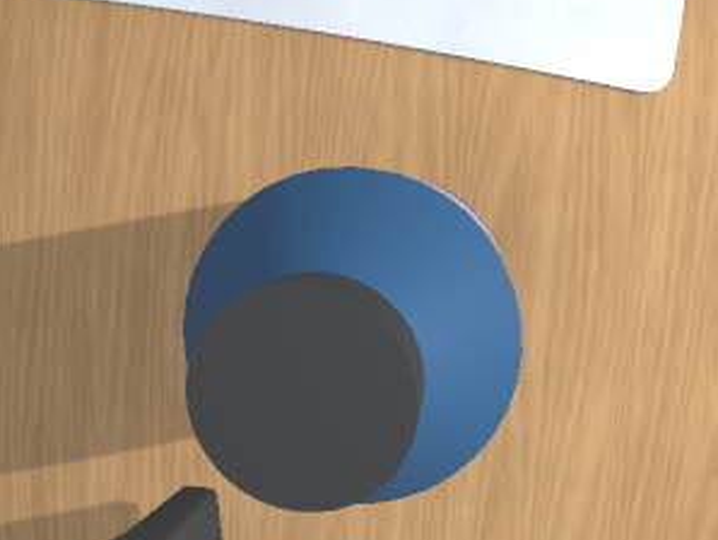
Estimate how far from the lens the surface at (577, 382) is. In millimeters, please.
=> 215
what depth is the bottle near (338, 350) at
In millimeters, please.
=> 94
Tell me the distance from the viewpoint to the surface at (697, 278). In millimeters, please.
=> 207
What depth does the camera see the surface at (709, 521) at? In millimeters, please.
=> 214
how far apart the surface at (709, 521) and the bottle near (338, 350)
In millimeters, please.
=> 176
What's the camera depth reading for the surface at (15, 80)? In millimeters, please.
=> 232
